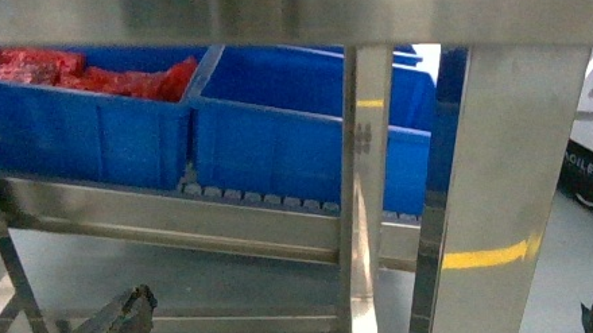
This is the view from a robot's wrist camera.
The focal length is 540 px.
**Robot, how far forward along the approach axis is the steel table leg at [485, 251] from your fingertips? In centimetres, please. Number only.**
7.9

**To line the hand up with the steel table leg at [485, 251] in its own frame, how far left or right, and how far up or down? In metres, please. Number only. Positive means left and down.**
-0.050, 0.048

